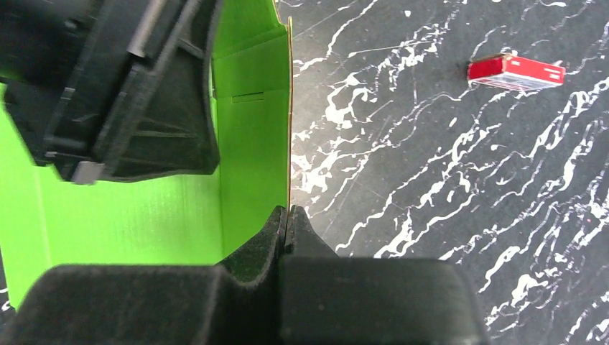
the point at (330, 50) z-depth (m): 0.233
depth at the point at (272, 85) (m): 0.154
viewer distance to the point at (418, 178) (m): 0.279
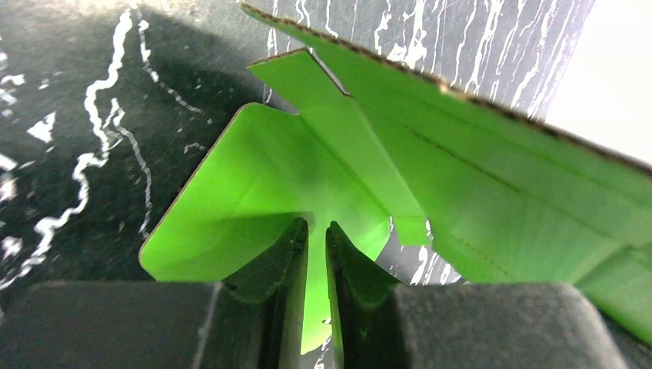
the point at (586, 46) z-depth (m): 0.525
depth at the point at (15, 118) (m): 0.070
viewer distance to the point at (225, 120) (m): 0.107
